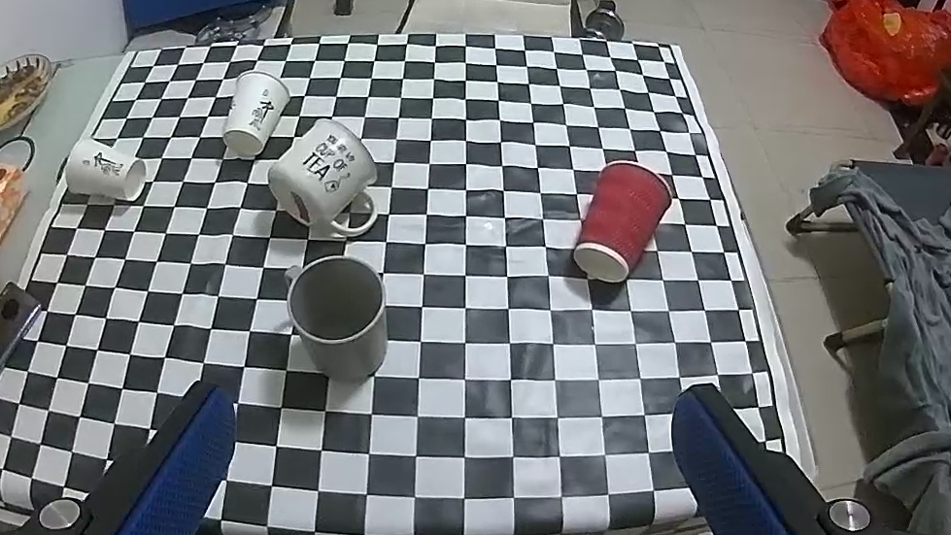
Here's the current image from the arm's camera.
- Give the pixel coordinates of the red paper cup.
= 619,219
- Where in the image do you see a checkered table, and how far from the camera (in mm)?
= 554,400, 563 millimeters
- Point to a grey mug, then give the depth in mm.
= 340,317, 557 millimeters
